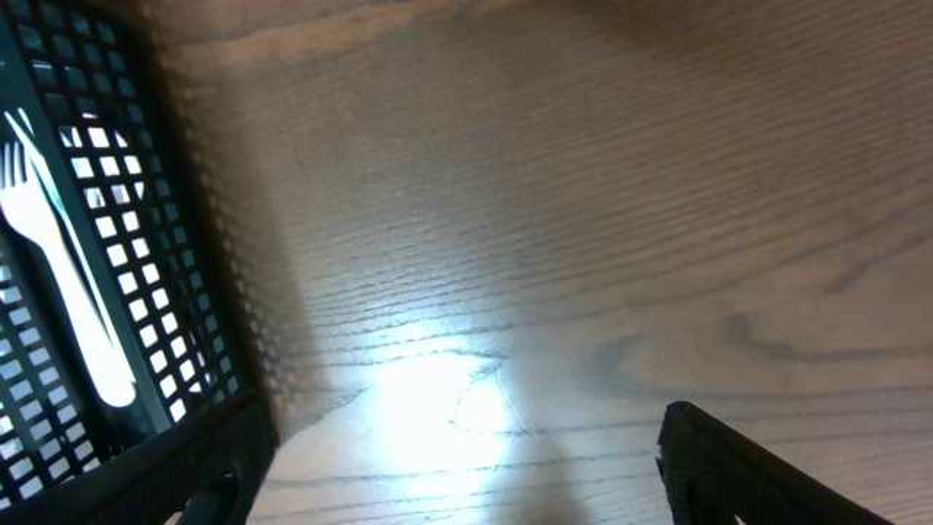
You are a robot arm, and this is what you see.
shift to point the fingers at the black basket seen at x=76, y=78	left 15.9 cm / up 5.9 cm
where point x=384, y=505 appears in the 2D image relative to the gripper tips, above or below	below
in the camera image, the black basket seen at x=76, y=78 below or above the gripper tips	above
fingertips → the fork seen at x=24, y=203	29.2 cm
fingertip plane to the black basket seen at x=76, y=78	13.2 cm
